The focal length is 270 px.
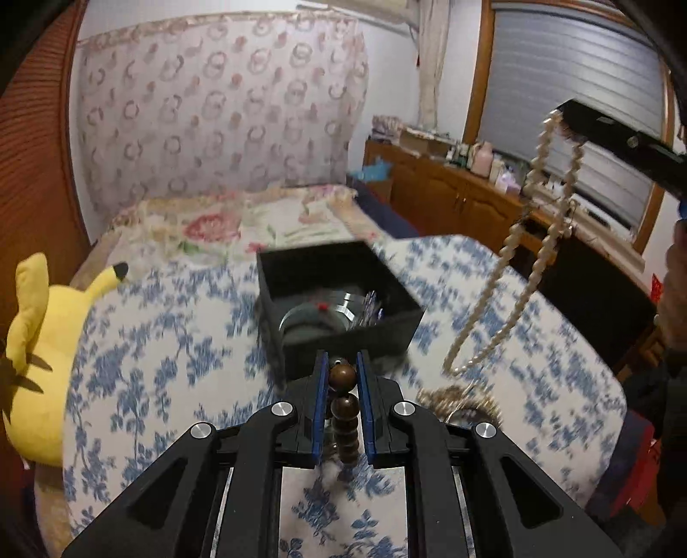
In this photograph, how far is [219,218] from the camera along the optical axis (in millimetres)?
1070

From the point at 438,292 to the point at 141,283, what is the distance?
409 millimetres

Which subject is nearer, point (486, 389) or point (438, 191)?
point (486, 389)

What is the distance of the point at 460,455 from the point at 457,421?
168mm

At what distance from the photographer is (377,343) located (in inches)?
9.00

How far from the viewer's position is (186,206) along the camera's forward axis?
113.5 centimetres

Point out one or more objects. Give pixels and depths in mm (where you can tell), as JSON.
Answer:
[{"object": "wooden dresser", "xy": [451, 197], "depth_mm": 1505}, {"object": "yellow plush toy", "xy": [38, 344]}, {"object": "open black box", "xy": [339, 300]}, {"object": "blue floral table", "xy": [171, 365], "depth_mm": 205}, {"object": "necklace", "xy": [516, 257]}, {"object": "brown wooden bead bracelet", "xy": [344, 408]}]

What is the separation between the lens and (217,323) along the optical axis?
0.256m

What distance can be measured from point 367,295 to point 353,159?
7.223 feet

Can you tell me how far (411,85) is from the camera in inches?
74.53

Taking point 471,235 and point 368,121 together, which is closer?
point 471,235

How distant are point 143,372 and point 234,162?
1.969 m

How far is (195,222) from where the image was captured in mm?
1039

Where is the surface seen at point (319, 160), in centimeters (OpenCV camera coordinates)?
(-19.6, -99.0, 206.0)

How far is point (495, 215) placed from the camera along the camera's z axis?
49.41 inches

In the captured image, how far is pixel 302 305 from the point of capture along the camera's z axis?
0.267 metres

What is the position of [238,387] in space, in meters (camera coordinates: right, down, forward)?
(-0.091, 0.093, 0.203)

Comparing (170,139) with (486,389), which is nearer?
(486,389)
